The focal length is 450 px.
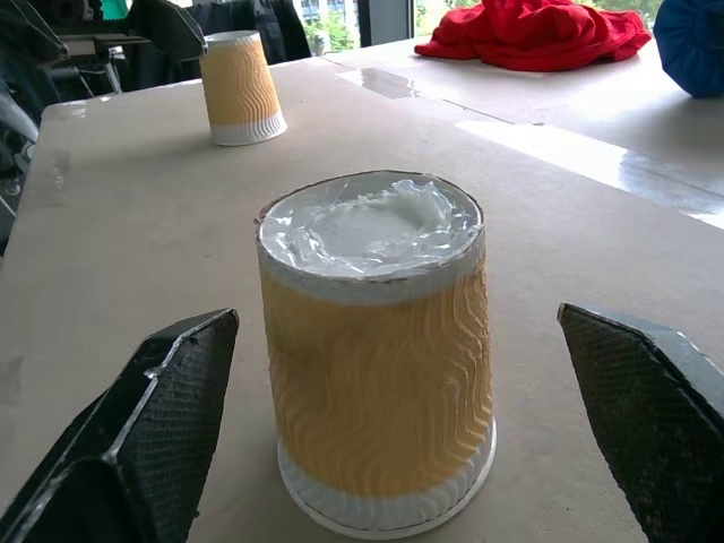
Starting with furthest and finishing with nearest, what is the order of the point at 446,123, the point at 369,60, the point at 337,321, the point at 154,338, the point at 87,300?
the point at 369,60
the point at 446,123
the point at 87,300
the point at 337,321
the point at 154,338

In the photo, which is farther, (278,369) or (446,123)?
(446,123)

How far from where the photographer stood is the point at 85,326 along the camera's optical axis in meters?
0.216

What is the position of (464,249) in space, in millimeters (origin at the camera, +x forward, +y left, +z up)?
(104, -26, 4)

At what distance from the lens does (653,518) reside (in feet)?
0.226

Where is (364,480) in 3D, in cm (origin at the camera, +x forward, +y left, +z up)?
(11.8, -0.3, -5.6)

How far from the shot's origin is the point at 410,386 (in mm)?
107

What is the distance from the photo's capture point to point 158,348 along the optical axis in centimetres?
7.4

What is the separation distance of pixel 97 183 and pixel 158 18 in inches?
6.11

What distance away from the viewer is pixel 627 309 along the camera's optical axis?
0.612 ft

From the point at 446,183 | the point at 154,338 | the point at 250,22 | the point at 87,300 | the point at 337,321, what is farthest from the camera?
the point at 250,22

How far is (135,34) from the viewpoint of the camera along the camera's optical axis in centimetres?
28.1

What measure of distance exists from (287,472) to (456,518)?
5.1 cm

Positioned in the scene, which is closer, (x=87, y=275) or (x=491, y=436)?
(x=491, y=436)

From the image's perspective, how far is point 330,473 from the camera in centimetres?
12.0

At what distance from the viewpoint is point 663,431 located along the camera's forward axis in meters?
0.067

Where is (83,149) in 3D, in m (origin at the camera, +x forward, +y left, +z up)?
(0.435, 0.262, 0.115)

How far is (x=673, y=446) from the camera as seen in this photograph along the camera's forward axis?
0.065m

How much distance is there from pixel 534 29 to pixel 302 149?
1.132 ft

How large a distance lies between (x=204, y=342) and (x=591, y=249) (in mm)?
206

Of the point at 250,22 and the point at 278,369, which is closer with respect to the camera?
the point at 278,369

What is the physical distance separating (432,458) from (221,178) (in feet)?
0.935

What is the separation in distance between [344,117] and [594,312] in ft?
1.299
